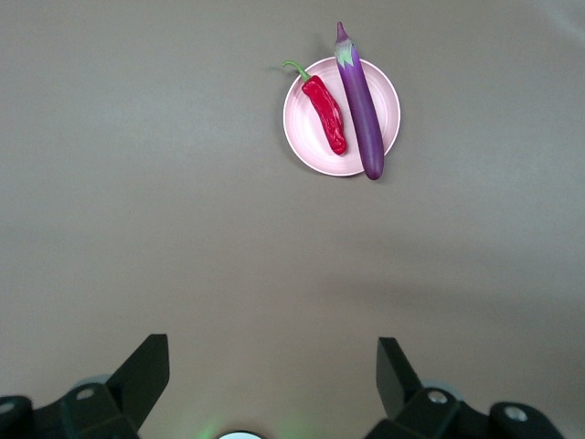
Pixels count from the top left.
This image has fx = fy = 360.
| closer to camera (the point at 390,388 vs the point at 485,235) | The point at 390,388. |
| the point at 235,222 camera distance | 65 cm. |
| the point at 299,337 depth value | 68 cm. |
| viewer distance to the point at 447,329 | 67 cm. |
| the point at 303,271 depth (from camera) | 66 cm. |
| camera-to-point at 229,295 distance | 67 cm. |
